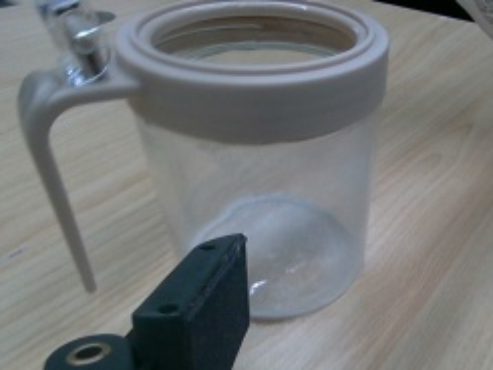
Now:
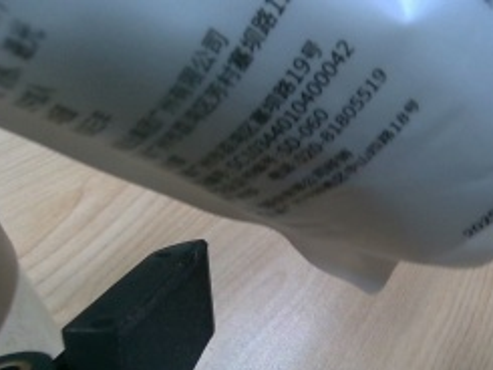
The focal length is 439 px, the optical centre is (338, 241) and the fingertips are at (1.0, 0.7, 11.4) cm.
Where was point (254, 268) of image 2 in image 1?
[420, 148]
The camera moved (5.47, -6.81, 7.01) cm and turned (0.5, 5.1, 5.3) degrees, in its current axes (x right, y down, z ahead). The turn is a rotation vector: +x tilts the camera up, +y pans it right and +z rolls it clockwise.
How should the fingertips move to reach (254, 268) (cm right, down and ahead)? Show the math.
Match in image 1: (420, 148)
Lens distortion: small
With the camera's turn undone = (420, 148) rotated by (-0.5, -5.1, -5.3) degrees = (371, 148)
Shift in y = 148 - 268 = -120 px
Pixels from centre = 148 - 241 = -93 px
Depth = (focal length * move down - pixels from centre * move ahead) / shift = (439 * (-6.81) - (-93) * 7.01) / (-120) = (-2989.59 - (-651.93)) / (-120) = -2337.66 / (-120) = 19.5 cm
Right of the camera = (x - centre x) * depth / focal length = (254 - 338) * 19.5 / 439 = -3.7 cm
Down from the camera = (y - centre y) * depth / focal length = (268 - 241) * 19.5 / 439 = 1.2 cm
From the fingertips = (right, down, depth) - fingertips = (-3.7, 1.2, 19.5) - (1.0, 0.7, 11.4) = (-4.7, 0.5, 8.1) cm
Between the fingers? no
